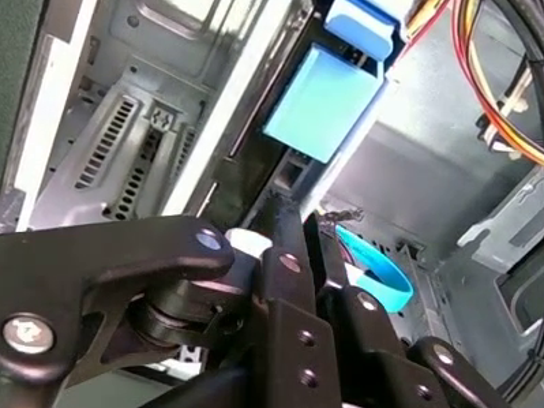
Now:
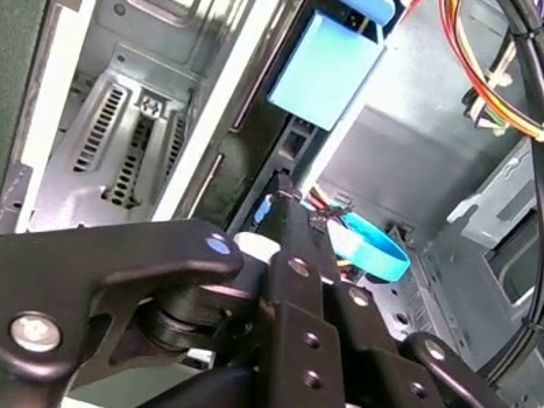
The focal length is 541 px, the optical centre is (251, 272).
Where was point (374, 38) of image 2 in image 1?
[373, 72]
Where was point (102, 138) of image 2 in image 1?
[108, 152]
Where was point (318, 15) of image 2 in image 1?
[314, 49]
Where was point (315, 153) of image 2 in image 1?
[314, 182]
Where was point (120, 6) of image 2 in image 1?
[134, 17]
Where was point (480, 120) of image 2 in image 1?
[495, 144]
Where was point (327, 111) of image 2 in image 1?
[324, 143]
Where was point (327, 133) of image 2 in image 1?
[325, 164]
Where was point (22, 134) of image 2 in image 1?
[14, 159]
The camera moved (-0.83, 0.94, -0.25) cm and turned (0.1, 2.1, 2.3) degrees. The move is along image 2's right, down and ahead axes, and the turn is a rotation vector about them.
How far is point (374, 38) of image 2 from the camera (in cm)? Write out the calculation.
In image 1: (373, 72)
Lens distortion: small
Without the rotation = (373, 72) rotated by (-0.1, -2.1, -2.3) degrees = (344, 70)
Parallax in y = 70 - 38 = 32 px
Pixels from centre = 70 - 272 = -202 px
Depth = (focal length * move down - pixels from centre * move ahead) / parallax = (541 * 0.94 - (-202) * (-0.25)) / 32 = (508.54 - 50.5) / 32 = 458.04 / 32 = 14.3 cm
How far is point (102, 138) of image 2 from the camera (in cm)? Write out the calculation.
In image 1: (108, 152)
Lens distortion: small
Without the rotation = (108, 152) rotated by (-0.1, -2.1, -2.3) degrees = (82, 158)
Parallax in x = 82 - 102 = -20 px
Pixels from centre = 82 - 251 = -169 px
Depth = (focal length * move right - pixels from centre * move ahead) / parallax = (541 * (-0.83) - (-169) * (-0.25)) / (-20) = (-449.03 - 42.25) / (-20) = -491.28 / (-20) = 24.6 cm
